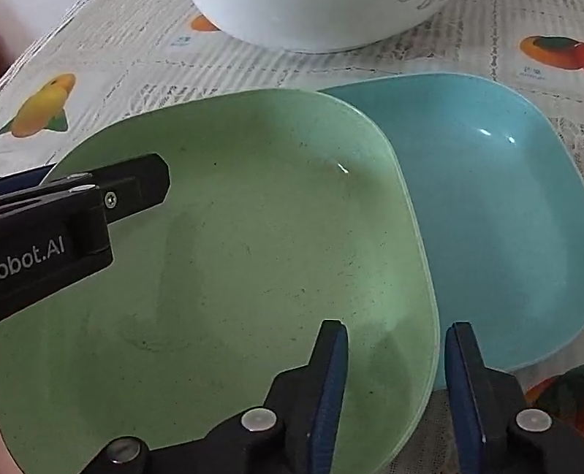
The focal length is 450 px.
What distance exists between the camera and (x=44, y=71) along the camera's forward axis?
332mm

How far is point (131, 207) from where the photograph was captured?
150 mm

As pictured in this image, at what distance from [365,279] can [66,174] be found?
0.405 ft

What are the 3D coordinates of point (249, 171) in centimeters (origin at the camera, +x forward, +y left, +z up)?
(16.9, 1.6, 2.4)

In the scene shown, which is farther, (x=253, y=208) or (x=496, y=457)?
(x=253, y=208)

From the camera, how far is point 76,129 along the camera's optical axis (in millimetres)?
274

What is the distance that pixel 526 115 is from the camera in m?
0.176

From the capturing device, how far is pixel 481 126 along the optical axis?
195 millimetres

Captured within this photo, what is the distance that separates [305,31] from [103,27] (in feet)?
0.772

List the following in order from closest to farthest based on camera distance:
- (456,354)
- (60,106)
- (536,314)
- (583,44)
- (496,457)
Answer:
1. (496,457)
2. (456,354)
3. (536,314)
4. (583,44)
5. (60,106)

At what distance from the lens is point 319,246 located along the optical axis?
5.89 inches

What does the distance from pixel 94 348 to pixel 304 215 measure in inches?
3.54

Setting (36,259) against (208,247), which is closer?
(36,259)

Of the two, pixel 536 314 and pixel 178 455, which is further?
pixel 536 314

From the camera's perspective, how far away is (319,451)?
0.075m

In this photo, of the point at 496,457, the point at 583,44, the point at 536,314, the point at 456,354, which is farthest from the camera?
the point at 583,44

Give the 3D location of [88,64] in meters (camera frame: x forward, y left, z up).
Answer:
(0.319, 0.171, 0.133)

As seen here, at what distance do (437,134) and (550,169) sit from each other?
5.8 centimetres

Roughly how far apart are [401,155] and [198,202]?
3.82 inches

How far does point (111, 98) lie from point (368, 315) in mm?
244

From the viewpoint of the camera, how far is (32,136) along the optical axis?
28.3 cm

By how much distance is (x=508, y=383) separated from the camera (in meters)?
0.082

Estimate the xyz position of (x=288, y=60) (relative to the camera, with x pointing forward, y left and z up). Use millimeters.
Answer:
(274, 6, 112)
